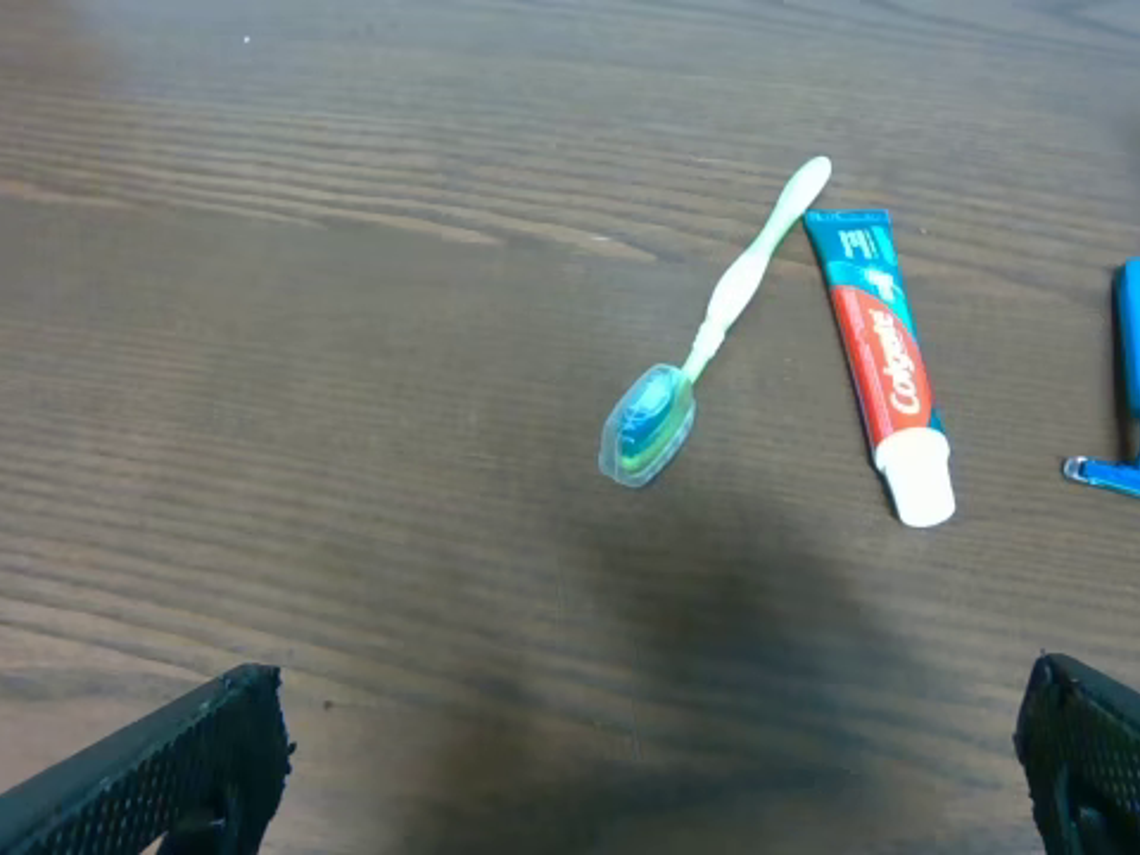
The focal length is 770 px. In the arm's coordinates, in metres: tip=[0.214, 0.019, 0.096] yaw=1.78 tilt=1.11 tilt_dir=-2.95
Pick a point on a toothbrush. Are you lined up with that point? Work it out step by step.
Toothbrush: pixel (649, 423)
Going straight down, the gripper lands at: (613, 851)
Error right in the picture ≈ 0.008 m
Error up in the picture ≈ 0.112 m
Picture right, in the arm's axes = (cos(yaw), sin(yaw)) = (cos(1.78), sin(1.78)) = (-0.208, 0.978)
Picture up, in the arm's axes = (-sin(yaw), cos(yaw)) = (-0.978, -0.208)
Move = error right × picture right + error up × picture up = 0.008 × (-0.208, 0.978) + 0.112 × (-0.978, -0.208) = (-0.111, -0.015) m
Target = tip + move = (0.214, 0.019) + (-0.111, -0.015) = (0.103, 0.004) m
Length of the move = √((-0.111)² + (-0.015)²) = 0.112 m
Lined up (within 0.02 m)? 0.112 ≥ 0.02, so no
